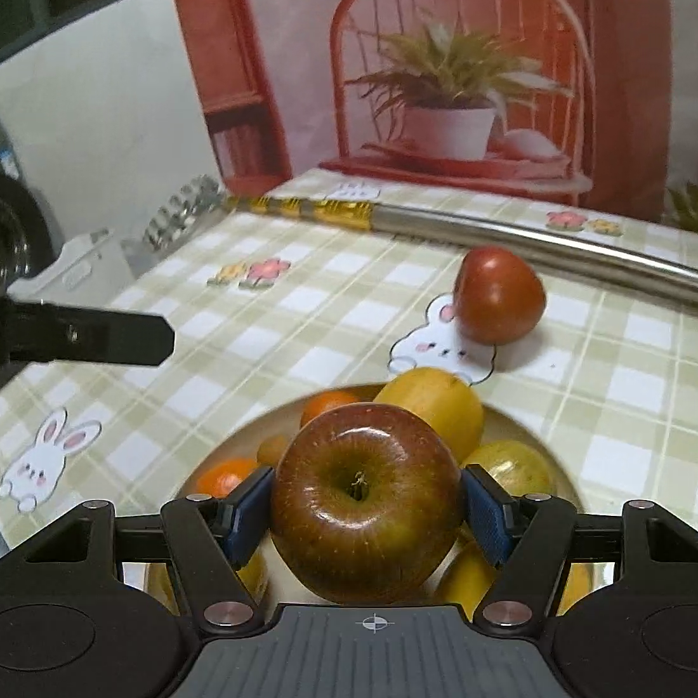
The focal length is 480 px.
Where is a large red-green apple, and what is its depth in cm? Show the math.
Location: (367, 506)
Edges: (271, 503), (462, 503)
Size in pixels = 462 − 271 = 191 px
Physical size ≈ 5.0 cm
Distance from the camera = focal length × physical size / size in pixels = 480 × 5.0 / 191 = 12.6 cm
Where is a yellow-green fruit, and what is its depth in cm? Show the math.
Location: (431, 394)
Edges: (398, 376), (481, 436)
Size in pixels = √((481 − 398)² + (436 − 376)²) = 102 px
Physical size ≈ 4.7 cm
Distance from the camera = focal length × physical size / size in pixels = 480 × 4.7 / 102 = 22.1 cm
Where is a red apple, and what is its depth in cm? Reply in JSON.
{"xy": [498, 294], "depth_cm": 27.4}
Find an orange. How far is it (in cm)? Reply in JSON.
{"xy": [223, 474], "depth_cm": 21.4}
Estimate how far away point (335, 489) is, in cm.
11.9
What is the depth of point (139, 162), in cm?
121.2
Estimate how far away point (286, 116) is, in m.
0.763
